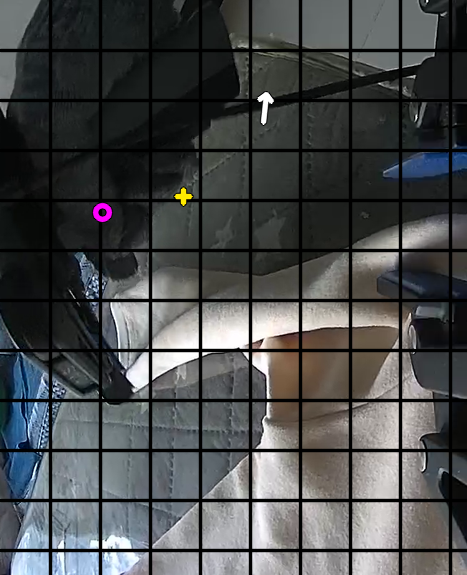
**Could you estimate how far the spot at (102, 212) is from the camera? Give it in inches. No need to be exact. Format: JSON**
{"estimate_in": 8}

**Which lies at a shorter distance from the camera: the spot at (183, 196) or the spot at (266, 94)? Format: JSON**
{"estimate": "spot at (266, 94)"}

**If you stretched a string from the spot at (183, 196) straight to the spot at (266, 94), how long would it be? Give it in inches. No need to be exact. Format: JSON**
{"estimate_in": 3}

